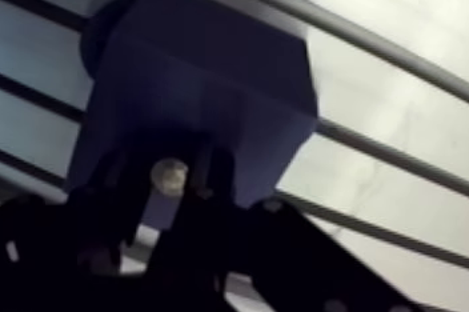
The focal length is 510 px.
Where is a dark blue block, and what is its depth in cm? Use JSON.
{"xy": [199, 71], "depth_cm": 16.7}
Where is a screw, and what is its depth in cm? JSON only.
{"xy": [168, 171], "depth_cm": 17.1}
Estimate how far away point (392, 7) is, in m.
0.223
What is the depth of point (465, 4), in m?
0.221
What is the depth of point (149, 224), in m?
0.196
